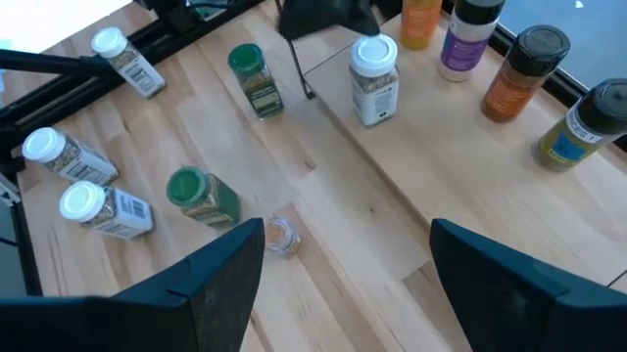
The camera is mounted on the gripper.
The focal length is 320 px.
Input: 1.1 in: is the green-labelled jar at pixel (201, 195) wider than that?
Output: Yes
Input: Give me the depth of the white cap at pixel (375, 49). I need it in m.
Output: Estimated at 0.308 m.
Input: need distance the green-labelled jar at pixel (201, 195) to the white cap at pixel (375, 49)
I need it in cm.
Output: About 22.8 cm apart.
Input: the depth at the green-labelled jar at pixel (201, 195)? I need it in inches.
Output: It's roughly 12.9 in from the lens.
